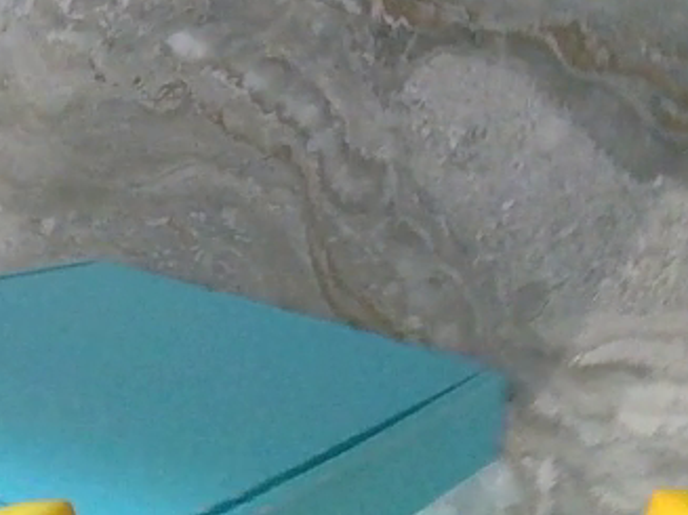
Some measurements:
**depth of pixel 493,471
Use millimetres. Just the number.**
240

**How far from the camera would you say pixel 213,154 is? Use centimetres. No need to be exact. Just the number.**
35

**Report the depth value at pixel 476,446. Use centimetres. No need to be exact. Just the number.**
23

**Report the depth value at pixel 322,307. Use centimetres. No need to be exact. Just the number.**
29

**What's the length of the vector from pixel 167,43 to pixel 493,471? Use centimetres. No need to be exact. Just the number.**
27

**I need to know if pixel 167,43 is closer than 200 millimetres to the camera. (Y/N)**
N

